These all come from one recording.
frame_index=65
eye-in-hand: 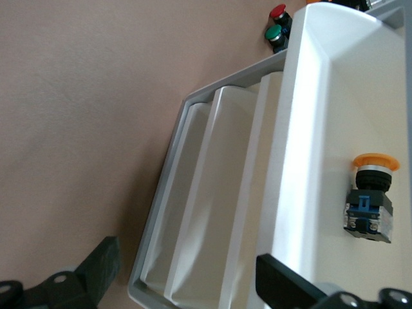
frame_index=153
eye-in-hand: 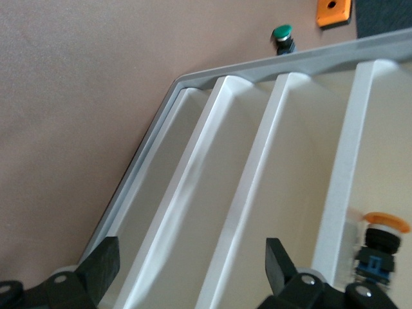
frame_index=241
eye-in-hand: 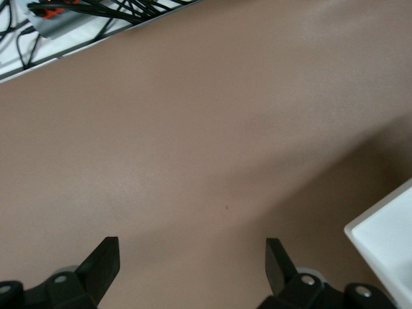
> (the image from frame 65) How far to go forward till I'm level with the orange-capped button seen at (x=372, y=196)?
5.1 cm
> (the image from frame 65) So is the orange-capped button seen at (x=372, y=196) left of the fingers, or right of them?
right
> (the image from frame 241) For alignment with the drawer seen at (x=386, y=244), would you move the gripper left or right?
right
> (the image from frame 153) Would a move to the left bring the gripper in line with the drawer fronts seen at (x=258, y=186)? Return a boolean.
false
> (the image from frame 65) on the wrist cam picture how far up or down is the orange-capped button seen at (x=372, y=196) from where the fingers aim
up: 2.4 cm
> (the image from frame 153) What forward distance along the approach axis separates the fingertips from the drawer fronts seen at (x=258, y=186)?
3.5 cm
